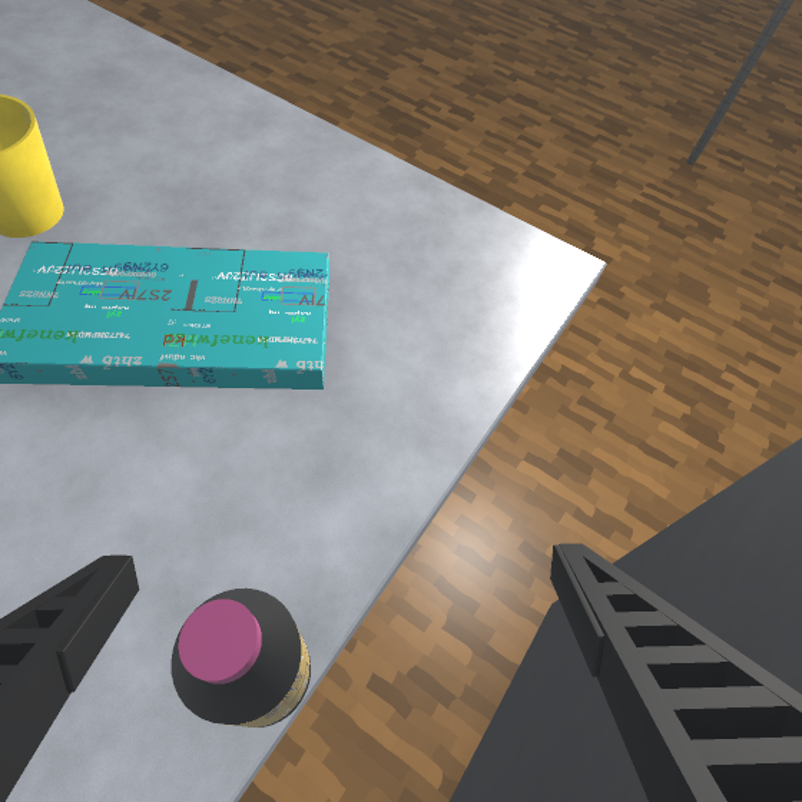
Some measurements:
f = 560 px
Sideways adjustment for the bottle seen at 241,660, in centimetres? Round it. left: 5
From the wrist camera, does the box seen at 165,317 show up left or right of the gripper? left
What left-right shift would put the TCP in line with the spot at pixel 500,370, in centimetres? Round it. right: 10
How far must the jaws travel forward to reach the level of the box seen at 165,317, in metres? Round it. 0.33
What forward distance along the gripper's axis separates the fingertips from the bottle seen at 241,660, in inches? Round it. 3
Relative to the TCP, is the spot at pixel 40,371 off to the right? no
